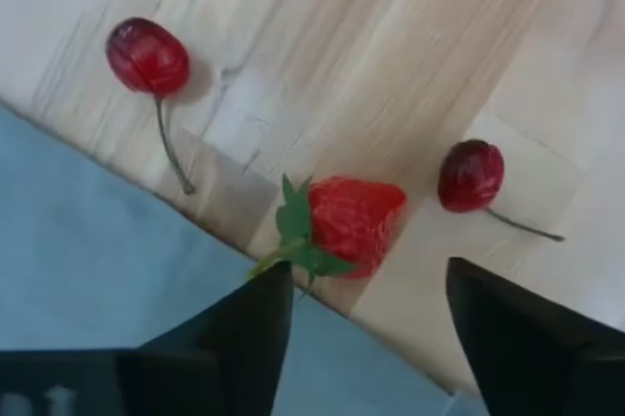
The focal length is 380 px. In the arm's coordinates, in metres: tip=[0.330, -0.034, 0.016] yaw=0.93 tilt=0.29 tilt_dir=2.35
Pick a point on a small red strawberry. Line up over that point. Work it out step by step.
Small red strawberry: at (338, 214)
Where the gripper would land: (364, 268)
Offset right in the picture ≈ -0.010 m
Offset up in the picture ≈ 0.018 m
Picture right, in the arm's axes = (cos(yaw), sin(yaw)) = (cos(0.93), sin(0.93)) = (0.598, 0.802)
Picture up, in the arm's axes = (-sin(yaw), cos(yaw)) = (-0.802, 0.598)
Move = offset right × picture right + offset up × picture up = -0.010 × (0.598, 0.802) + 0.018 × (-0.802, 0.598) = (-0.020, 0.003) m
New position = tip + move = (0.330, -0.034) + (-0.020, 0.003) = (0.310, -0.031) m
Length of the move = √((-0.020)² + 0.003²) = 0.02022 m
Lined up before moving (within 0.02 m)? 0.02022 ≥ 0.02, so no
